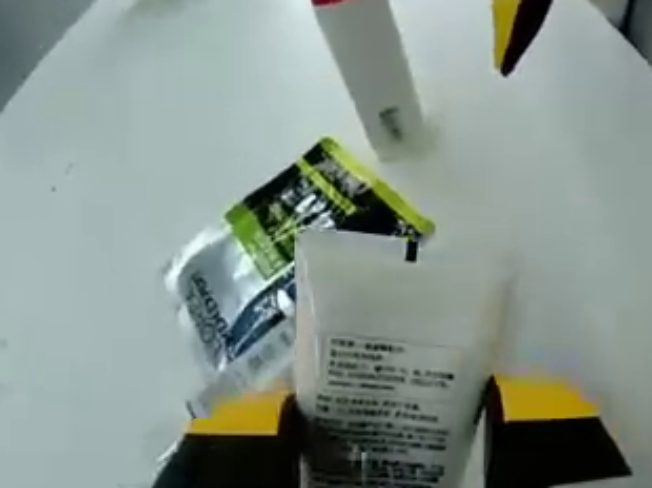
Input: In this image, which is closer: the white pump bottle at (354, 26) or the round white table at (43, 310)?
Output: the white pump bottle
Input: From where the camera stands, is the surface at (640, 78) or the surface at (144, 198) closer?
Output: the surface at (640, 78)
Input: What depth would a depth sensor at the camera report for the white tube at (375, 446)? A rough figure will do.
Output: about 4 inches
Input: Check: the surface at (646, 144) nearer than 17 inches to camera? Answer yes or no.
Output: yes
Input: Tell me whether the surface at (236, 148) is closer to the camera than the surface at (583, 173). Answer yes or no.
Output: no
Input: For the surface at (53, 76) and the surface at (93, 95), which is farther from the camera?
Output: the surface at (53, 76)
